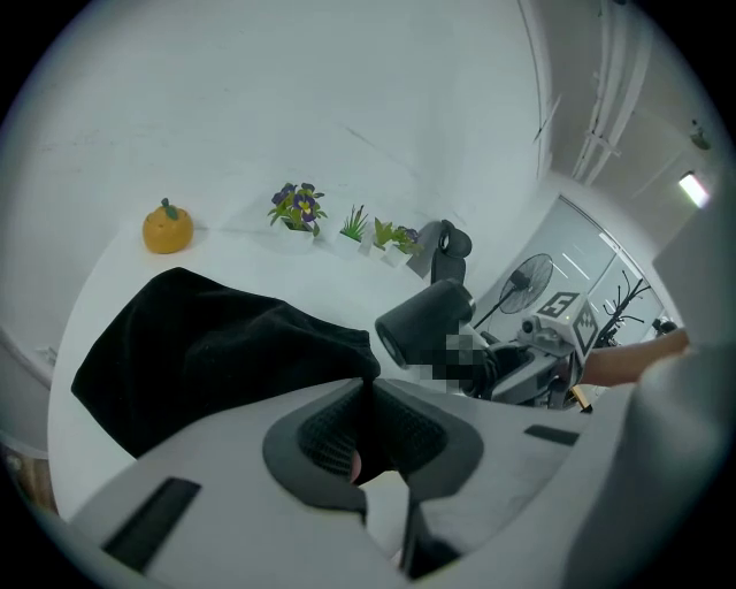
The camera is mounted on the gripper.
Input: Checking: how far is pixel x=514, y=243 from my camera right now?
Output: About 181.0 cm.
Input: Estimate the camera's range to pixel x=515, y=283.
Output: 160.4 cm from the camera.
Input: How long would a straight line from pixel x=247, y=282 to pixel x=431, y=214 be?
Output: About 77.8 cm.
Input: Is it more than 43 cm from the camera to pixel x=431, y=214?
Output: Yes
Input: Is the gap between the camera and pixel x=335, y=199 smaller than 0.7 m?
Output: Yes
